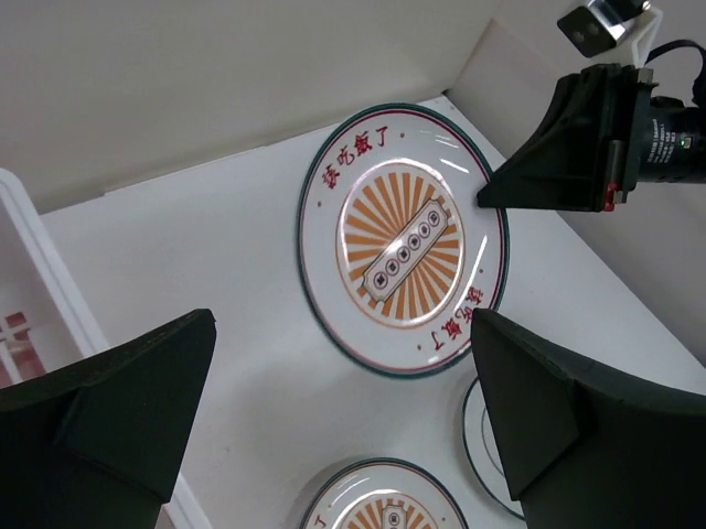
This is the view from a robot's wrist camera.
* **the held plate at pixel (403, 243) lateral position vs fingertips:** Right by 1.5 in.
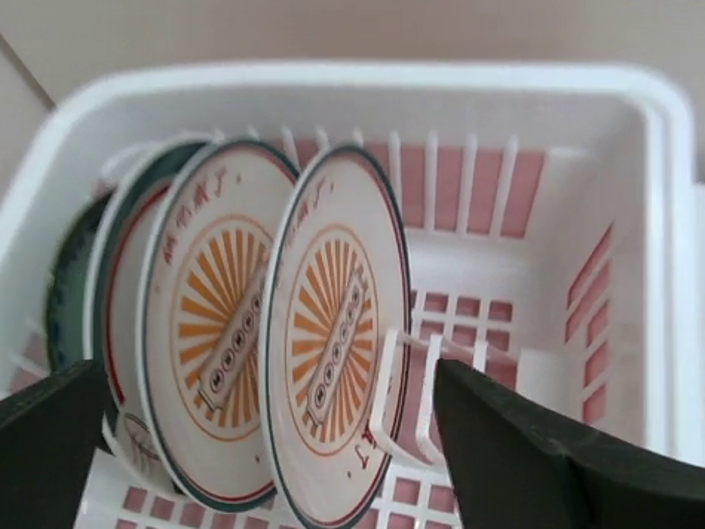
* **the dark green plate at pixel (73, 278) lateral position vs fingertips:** Left by 3.4 in.
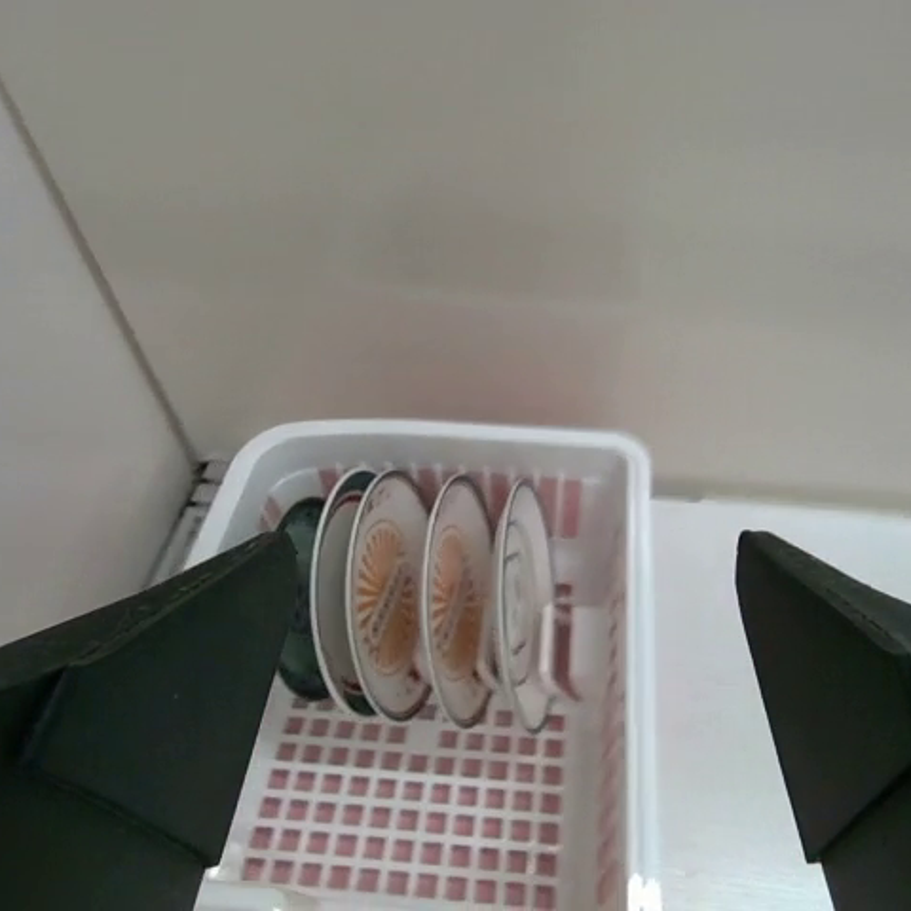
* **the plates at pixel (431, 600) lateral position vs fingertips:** Left by 2.5 in.
